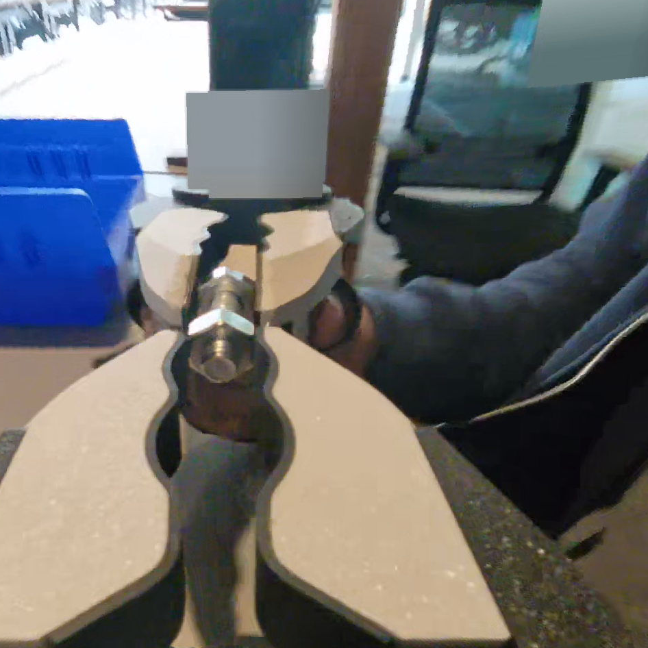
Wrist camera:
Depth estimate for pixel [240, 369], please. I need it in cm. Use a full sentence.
The distance between the lens and pixel [240, 369] is 14.0cm.
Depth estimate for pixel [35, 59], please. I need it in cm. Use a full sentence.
From the look of it, pixel [35, 59] is 142.6cm from the camera.
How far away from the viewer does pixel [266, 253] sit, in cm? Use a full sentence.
The picture puts pixel [266, 253] at a depth of 16.7cm.
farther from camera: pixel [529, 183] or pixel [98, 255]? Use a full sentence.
Comparing pixel [529, 183] with pixel [98, 255], the object at greater depth is pixel [529, 183].
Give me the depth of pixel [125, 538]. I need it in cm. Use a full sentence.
Measured from the camera, pixel [125, 538] is 6.7cm away.
